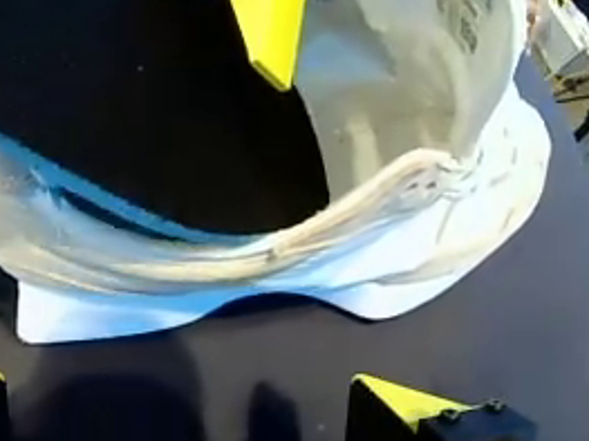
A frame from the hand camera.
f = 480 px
The image puts the shoe near [366, 263] at a depth of 16.9 centimetres.
Out of the point at [500, 260] and the point at [151, 413], closest to the camera is the point at [151, 413].
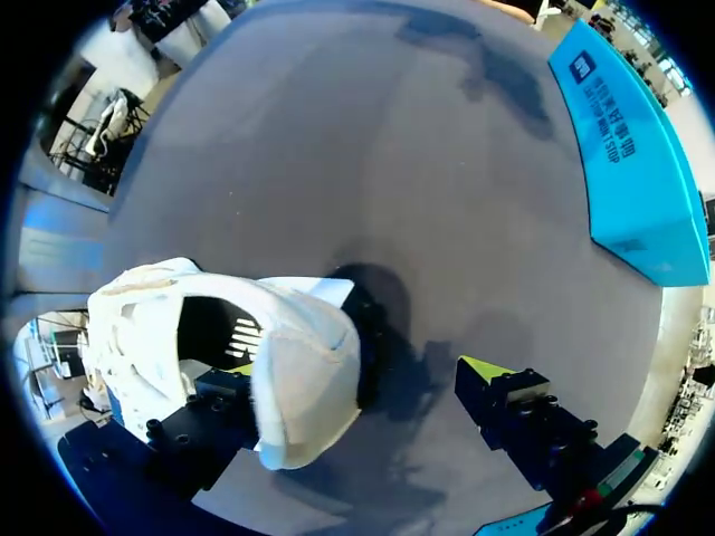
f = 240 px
The image puts the shoe near [212, 336] at a depth of 12.4 centimetres.
Out of the point at [235, 411] and the point at [499, 451], closest to the camera is the point at [235, 411].
